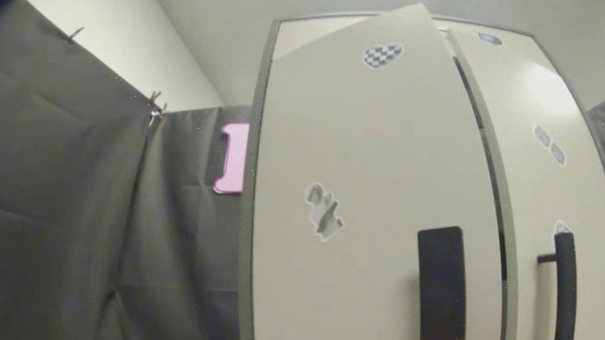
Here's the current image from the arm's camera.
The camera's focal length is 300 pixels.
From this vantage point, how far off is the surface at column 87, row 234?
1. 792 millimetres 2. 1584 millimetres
1

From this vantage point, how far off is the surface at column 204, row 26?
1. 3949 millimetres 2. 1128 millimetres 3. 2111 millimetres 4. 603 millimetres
3

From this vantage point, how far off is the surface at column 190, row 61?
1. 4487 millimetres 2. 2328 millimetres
2

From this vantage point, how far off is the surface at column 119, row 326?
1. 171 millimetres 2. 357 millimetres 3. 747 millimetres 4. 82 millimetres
3

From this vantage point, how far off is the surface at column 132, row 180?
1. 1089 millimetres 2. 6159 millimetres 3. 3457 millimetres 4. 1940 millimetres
1

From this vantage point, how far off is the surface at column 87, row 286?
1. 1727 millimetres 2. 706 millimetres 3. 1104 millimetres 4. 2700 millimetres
2

